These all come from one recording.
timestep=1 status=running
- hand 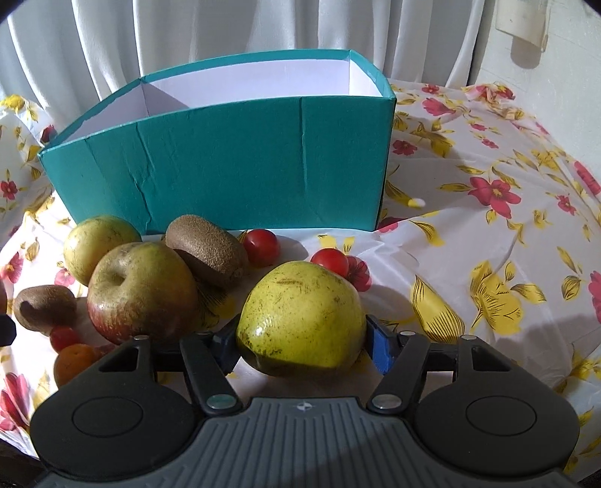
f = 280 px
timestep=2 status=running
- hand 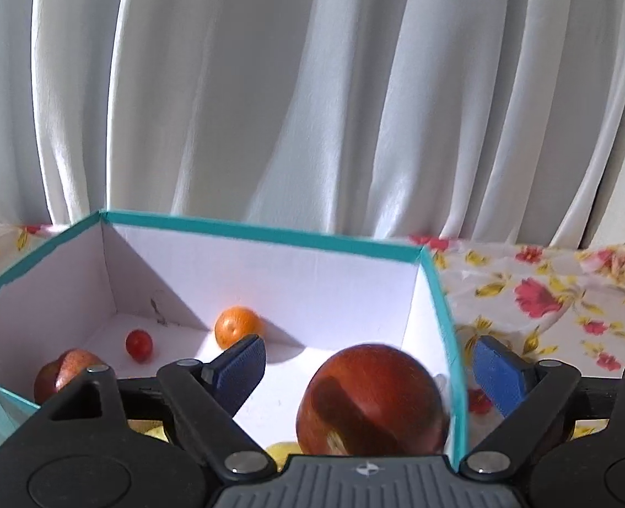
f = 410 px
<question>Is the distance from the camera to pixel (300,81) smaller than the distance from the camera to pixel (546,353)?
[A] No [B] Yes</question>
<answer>A</answer>
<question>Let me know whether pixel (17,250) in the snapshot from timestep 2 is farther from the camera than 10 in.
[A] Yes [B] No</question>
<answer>A</answer>
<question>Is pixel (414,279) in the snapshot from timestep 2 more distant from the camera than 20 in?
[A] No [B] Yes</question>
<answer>A</answer>
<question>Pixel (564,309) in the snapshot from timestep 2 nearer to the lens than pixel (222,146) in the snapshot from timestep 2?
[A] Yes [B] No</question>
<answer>A</answer>
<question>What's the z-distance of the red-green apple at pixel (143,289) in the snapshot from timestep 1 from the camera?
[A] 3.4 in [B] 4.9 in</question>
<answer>B</answer>
